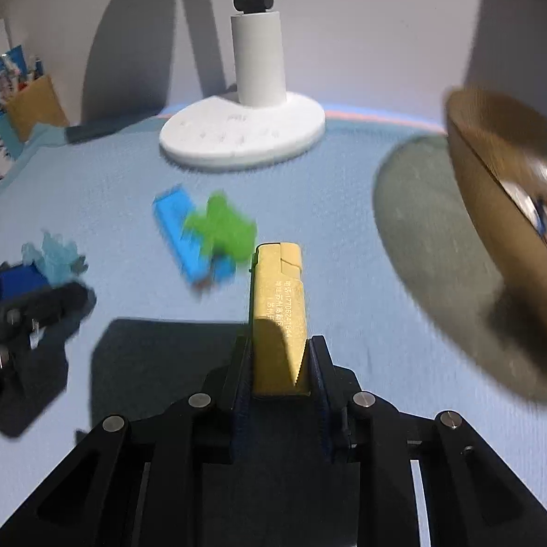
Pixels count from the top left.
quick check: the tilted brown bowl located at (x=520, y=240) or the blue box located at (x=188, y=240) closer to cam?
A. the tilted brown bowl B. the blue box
A
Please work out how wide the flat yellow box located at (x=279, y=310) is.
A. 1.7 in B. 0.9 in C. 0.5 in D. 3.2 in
B
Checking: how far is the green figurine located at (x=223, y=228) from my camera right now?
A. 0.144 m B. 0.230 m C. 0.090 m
A
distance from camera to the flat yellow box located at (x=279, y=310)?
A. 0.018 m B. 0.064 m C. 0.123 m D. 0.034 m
C
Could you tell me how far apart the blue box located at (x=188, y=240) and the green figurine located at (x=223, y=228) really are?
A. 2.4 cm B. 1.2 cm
A
